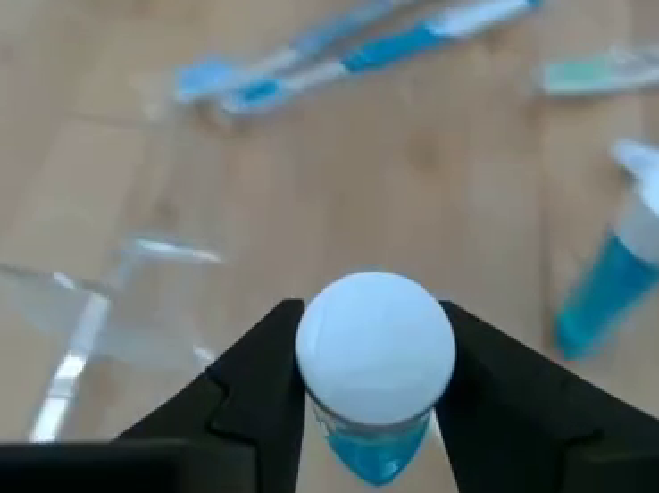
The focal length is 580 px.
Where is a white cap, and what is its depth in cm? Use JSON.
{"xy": [375, 333], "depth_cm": 8.1}
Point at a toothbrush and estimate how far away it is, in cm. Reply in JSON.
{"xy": [213, 77], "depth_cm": 29.1}
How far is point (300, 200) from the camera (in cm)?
26.3
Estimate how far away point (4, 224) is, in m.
0.264
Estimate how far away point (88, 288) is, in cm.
24.6
